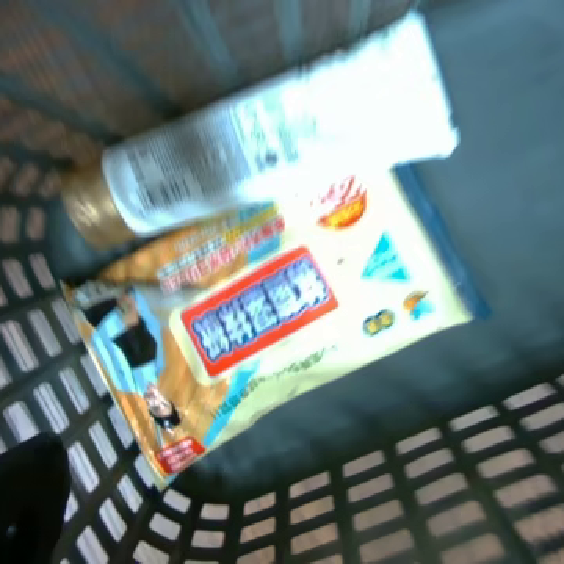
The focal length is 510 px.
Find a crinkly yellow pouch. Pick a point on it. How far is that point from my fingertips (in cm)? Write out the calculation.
Where the fingertips would meet: at (307, 463), depth ≈ 9.5 cm
Crinkly yellow pouch: at (276, 295), depth ≈ 29.0 cm
Forward = object depth - fingertip depth = 29.0 - 9.5 = 19.5 cm
Right of the fingertips ≈ -2.0 cm
Down from the fingertips ≈ -2.7 cm
Distance = √(forward² + right² + down²) = √(19.5² + (-2.0)² + (-2.7)²) = 19.8 cm
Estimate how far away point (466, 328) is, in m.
0.330
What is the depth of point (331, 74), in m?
0.272
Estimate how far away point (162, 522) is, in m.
0.073
